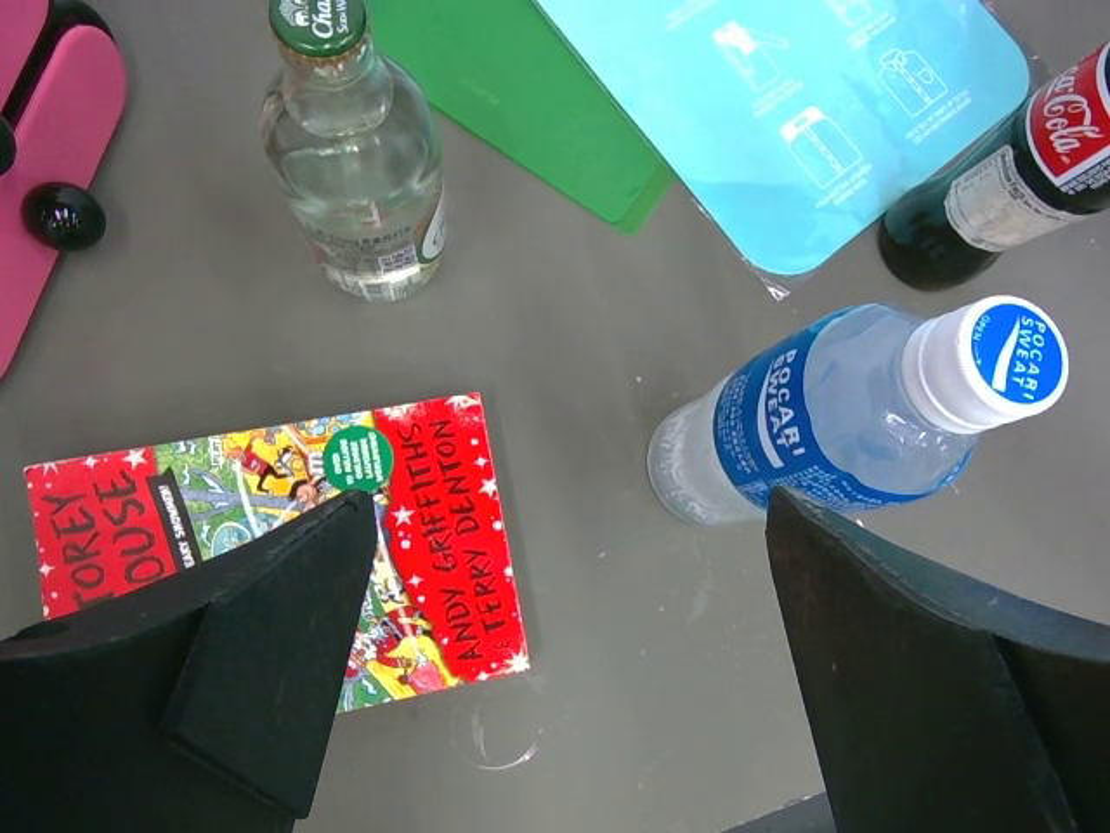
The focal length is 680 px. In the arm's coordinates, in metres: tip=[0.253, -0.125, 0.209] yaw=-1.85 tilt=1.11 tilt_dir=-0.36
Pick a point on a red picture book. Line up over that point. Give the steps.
Red picture book: pixel (125, 519)
Going straight down, the gripper lands at: (513, 547)
Offset right in the picture ≈ -0.170 m
Offset up in the picture ≈ 0.009 m
Picture right, in the arm's axes = (cos(yaw), sin(yaw)) = (cos(-1.85), sin(-1.85)) = (-0.276, -0.961)
Picture up, in the arm's axes = (-sin(yaw), cos(yaw)) = (0.961, -0.276)
Move = offset right * picture right + offset up * picture up = -0.170 * (-0.276, -0.961) + 0.009 * (0.961, -0.276) = (0.056, 0.161) m
Goal = tip + move = (0.253, -0.125) + (0.056, 0.161) = (0.309, 0.036) m
Length of the move = sqrt(0.056^2 + 0.161^2) = 0.170 m
Lined up before moving (within 0.02 m)? 0.170 >= 0.02, so no
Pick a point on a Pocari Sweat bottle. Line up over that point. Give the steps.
Pocari Sweat bottle: pixel (861, 415)
Going straight down, the gripper lands at: (513, 547)
Offset right in the picture ≈ 0.084 m
Offset up in the picture ≈ 0.027 m
Picture right, in the arm's axes = (cos(yaw), sin(yaw)) = (cos(-1.85), sin(-1.85)) = (-0.276, -0.961)
Picture up, in the arm's axes = (-sin(yaw), cos(yaw)) = (0.961, -0.276)
Move = offset right * picture right + offset up * picture up = 0.084 * (-0.276, -0.961) + 0.027 * (0.961, -0.276) = (0.003, -0.088) m
Goal = tip + move = (0.253, -0.125) + (0.003, -0.088) = (0.256, -0.213) m
Length of the move = sqrt(0.003^2 + (-0.088)^2) = 0.088 m
Lined up before moving (within 0.02 m)? 0.088 >= 0.02, so no
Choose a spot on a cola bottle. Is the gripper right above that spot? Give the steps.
Cola bottle: pixel (1034, 177)
Going straight down, the gripper lands at: (513, 547)
Offset right in the picture ≈ 0.215 m
Offset up in the picture ≈ 0.150 m
Picture right, in the arm's axes = (cos(yaw), sin(yaw)) = (cos(-1.85), sin(-1.85)) = (-0.276, -0.961)
Picture up, in the arm's axes = (-sin(yaw), cos(yaw)) = (0.961, -0.276)
Move = offset right * picture right + offset up * picture up = 0.215 * (-0.276, -0.961) + 0.150 * (0.961, -0.276) = (0.085, -0.248) m
Goal = tip + move = (0.253, -0.125) + (0.085, -0.248) = (0.338, -0.373) m
Length of the move = sqrt(0.085^2 + (-0.248)^2) = 0.262 m
Lined up (within 0.02 m)? 0.262 >= 0.02, so no
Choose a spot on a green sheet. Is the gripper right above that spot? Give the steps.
Green sheet: pixel (491, 61)
Going straight down, the gripper lands at: (513, 547)
Offset right in the picture ≈ -0.017 m
Offset up in the picture ≈ 0.267 m
Picture right, in the arm's axes = (cos(yaw), sin(yaw)) = (cos(-1.85), sin(-1.85)) = (-0.276, -0.961)
Picture up, in the arm's axes = (-sin(yaw), cos(yaw)) = (0.961, -0.276)
Move = offset right * picture right + offset up * picture up = -0.017 * (-0.276, -0.961) + 0.267 * (0.961, -0.276) = (0.261, -0.057) m
Goal = tip + move = (0.253, -0.125) + (0.261, -0.057) = (0.514, -0.182) m
Length of the move = sqrt(0.261^2 + (-0.057)^2) = 0.267 m
Lined up (within 0.02 m)? 0.267 >= 0.02, so no
